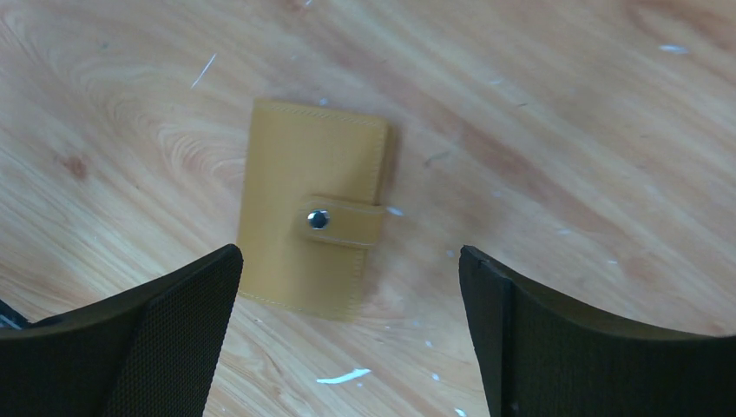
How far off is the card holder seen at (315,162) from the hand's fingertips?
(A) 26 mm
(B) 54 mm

B

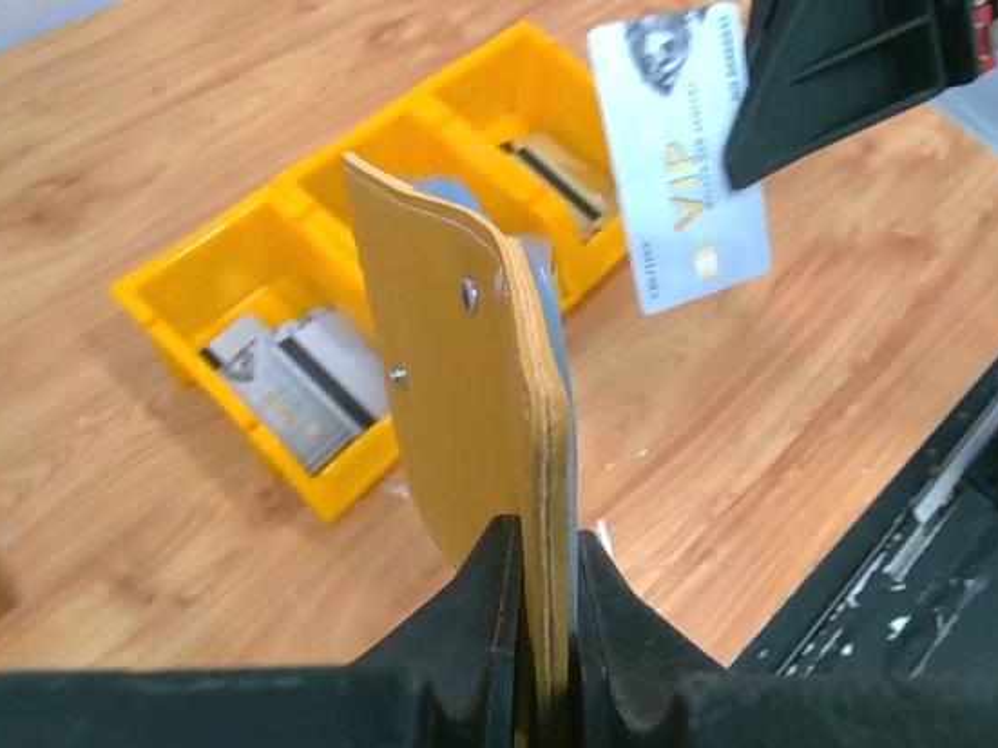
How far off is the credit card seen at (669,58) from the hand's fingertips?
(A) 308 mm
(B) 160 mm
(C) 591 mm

B

